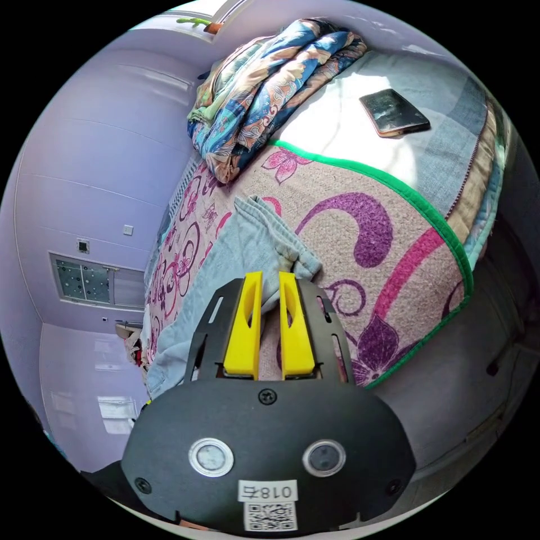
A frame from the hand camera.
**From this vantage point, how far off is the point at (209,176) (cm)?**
54.5 cm

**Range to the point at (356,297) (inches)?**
6.2 in

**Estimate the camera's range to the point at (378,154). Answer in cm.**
14.4 cm

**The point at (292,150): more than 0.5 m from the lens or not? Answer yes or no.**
no

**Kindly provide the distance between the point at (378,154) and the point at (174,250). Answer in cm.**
84.5 cm

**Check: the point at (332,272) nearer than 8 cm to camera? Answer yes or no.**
no

